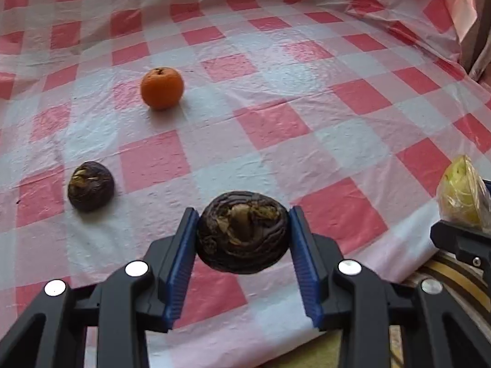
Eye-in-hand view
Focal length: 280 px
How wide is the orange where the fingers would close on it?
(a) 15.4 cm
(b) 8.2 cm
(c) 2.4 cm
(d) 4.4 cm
d
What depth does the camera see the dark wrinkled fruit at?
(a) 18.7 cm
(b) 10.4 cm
b
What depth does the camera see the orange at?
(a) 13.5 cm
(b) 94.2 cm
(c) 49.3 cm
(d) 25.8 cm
d
